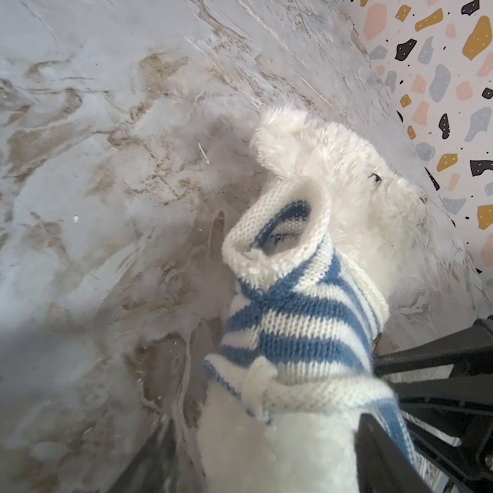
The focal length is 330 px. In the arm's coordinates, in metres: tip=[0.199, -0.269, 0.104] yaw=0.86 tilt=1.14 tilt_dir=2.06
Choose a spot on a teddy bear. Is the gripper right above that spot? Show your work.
Teddy bear: at (322, 249)
Going straight down, the gripper lands at: (141, 452)
Offset right in the image ≈ 0.023 m
Offset up in the image ≈ 0.064 m
Image right, in the arm's axes = (cos(yaw), sin(yaw)) = (cos(0.86), sin(0.86)) = (0.652, 0.758)
Image up, in the arm's axes = (-sin(yaw), cos(yaw)) = (-0.758, 0.652)
Move = offset right × image right + offset up × image up = 0.023 × (0.652, 0.758) + 0.064 × (-0.758, 0.652) = (-0.034, 0.059) m
New position = tip + move = (0.199, -0.269) + (-0.034, 0.059) = (0.165, -0.210) m
Length of the move = √((-0.034)² + 0.059²) = 0.068 m
Lined up (within 0.02 m)? 0.068 ≥ 0.02, so no
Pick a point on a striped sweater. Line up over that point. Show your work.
Striped sweater: at (309, 310)
Going straight down, the gripper lands at: (141, 452)
Offset right in the image ≈ 0.017 m
Offset up in the image ≈ 0.040 m
Image right, in the arm's axes = (cos(yaw), sin(yaw)) = (cos(0.86), sin(0.86)) = (0.652, 0.758)
Image up, in the arm's axes = (-sin(yaw), cos(yaw)) = (-0.758, 0.652)
Move = offset right × image right + offset up × image up = 0.017 × (0.652, 0.758) + 0.040 × (-0.758, 0.652) = (-0.019, 0.039) m
New position = tip + move = (0.199, -0.269) + (-0.019, 0.039) = (0.180, -0.230) m
Length of the move = √((-0.019)² + 0.039²) = 0.043 m
Lined up before moving (within 0.02 m)? 0.043 ≥ 0.02, so no
